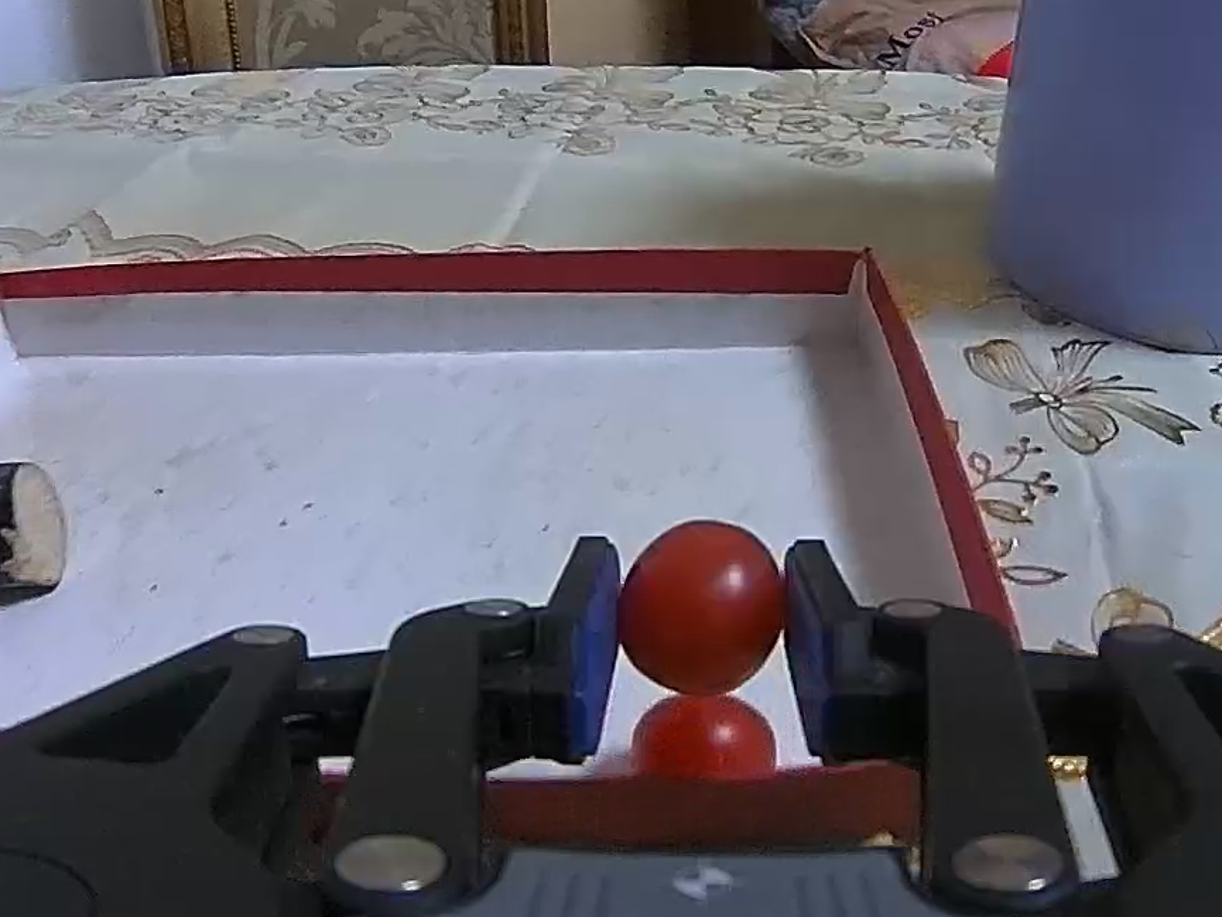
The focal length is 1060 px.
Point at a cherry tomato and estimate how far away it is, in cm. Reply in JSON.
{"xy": [701, 598], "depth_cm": 13.1}
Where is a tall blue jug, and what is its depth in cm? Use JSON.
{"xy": [1195, 120], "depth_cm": 32.3}
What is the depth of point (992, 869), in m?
0.06
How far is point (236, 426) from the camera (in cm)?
30.5
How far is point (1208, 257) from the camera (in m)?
0.34
